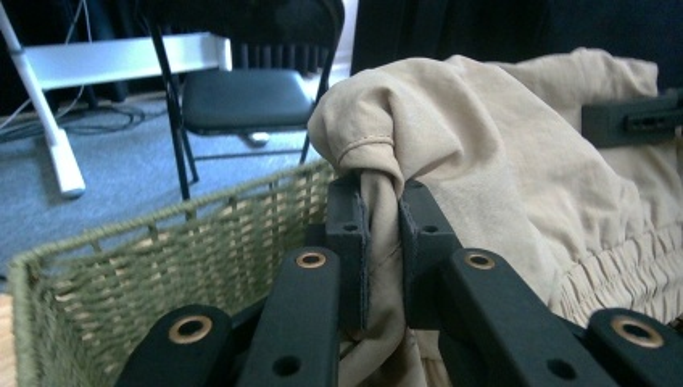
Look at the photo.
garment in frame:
Yes.
